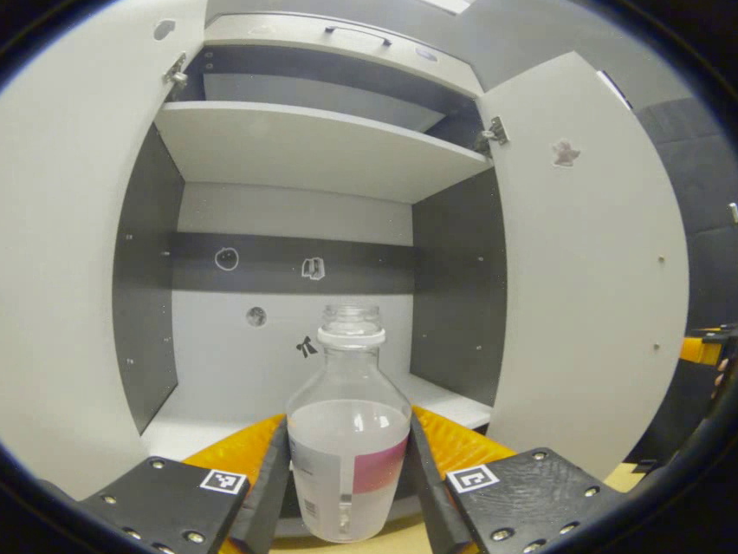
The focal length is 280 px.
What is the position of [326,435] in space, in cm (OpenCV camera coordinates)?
(-1.4, 6.8, 8.7)

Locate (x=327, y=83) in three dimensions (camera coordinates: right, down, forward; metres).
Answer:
(-0.034, -0.219, 0.211)

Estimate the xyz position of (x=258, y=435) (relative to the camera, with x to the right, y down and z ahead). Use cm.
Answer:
(-4.6, 8.1, 9.7)

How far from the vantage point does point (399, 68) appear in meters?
0.189

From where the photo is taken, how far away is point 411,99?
238 mm

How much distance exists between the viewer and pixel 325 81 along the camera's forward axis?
0.684 feet

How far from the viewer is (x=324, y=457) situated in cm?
8.5

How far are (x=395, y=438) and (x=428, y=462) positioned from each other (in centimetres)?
2.0

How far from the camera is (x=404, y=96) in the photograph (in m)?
0.235

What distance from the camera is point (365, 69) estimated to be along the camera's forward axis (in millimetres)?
191

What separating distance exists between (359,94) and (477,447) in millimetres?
331

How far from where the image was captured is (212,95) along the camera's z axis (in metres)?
0.201

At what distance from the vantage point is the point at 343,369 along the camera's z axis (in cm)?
10.5

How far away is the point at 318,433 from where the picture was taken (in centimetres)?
8.8

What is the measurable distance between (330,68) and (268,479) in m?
0.323
